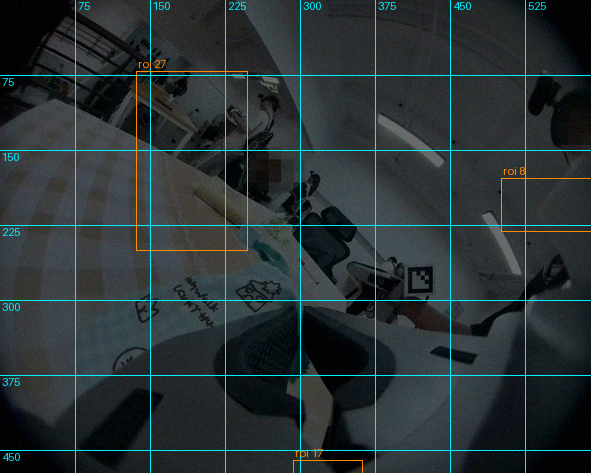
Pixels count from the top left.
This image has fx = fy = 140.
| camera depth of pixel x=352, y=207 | 3.38 m |
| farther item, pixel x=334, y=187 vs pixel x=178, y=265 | pixel x=334, y=187 |
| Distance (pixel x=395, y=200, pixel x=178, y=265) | 4.00 m |
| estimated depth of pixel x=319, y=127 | 2.97 m |
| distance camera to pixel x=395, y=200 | 3.08 m |
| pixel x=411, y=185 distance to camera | 2.90 m |
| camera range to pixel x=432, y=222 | 2.75 m |
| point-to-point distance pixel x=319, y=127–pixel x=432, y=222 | 3.59 m |
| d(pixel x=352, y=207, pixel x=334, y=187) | 0.69 m |
